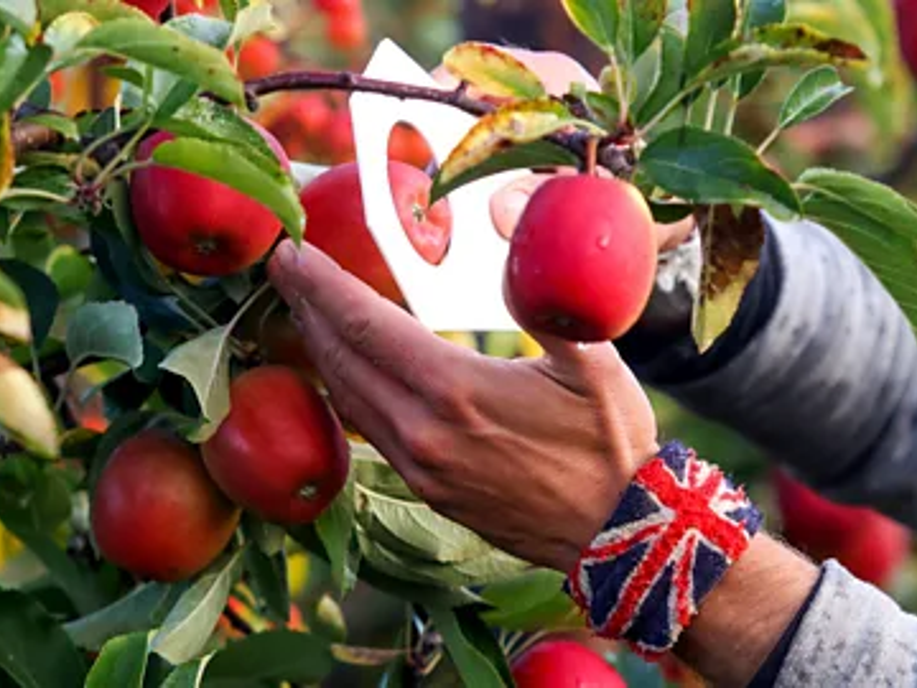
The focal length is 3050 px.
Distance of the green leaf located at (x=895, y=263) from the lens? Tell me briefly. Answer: 1.31 m, roughly.
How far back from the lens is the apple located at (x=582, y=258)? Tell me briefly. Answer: Looks like 1.18 m.
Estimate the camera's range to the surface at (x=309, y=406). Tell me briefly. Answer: About 1.34 m from the camera.
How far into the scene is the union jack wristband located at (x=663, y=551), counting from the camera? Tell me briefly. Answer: 1.34 m from the camera.
